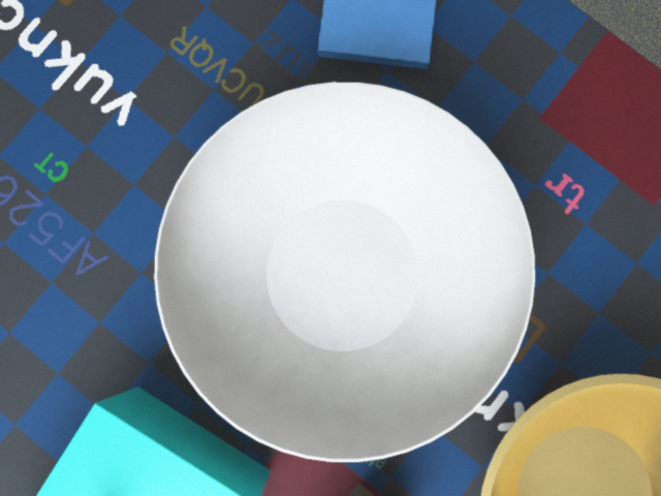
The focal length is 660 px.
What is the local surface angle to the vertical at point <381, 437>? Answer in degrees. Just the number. 21
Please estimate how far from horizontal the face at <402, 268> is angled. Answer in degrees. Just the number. 0
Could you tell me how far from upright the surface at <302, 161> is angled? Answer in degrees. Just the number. 52
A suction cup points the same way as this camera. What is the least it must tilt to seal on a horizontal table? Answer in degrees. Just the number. 6
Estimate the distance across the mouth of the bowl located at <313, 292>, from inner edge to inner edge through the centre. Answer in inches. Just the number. 7
